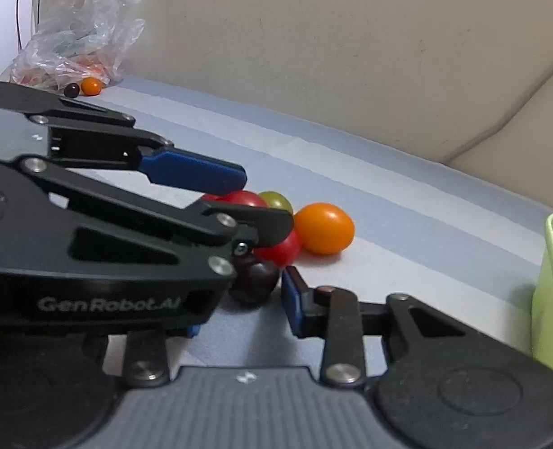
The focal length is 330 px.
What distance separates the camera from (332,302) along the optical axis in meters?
0.10

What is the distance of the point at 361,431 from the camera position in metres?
0.04

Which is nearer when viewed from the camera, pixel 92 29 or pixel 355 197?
pixel 355 197

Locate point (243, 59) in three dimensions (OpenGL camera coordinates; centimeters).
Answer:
(-4.0, 21.4, -39.5)

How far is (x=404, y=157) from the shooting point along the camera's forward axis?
0.34 metres

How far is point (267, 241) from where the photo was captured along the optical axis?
14.2cm

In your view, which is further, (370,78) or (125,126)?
(370,78)

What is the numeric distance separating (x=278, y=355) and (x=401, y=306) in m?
0.07

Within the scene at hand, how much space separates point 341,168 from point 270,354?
19.5 cm

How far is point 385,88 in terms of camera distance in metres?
0.34

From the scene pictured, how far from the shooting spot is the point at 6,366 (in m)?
0.04

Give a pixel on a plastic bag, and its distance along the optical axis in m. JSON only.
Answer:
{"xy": [81, 28], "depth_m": 0.383}

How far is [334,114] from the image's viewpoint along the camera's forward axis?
38.3cm

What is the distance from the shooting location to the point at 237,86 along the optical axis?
0.42 meters

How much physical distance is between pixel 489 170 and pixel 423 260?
0.683 feet

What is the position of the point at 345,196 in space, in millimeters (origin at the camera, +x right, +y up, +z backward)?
(54, 21, -257)

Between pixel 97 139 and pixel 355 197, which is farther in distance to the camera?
pixel 355 197

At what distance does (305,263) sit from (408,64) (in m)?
0.26
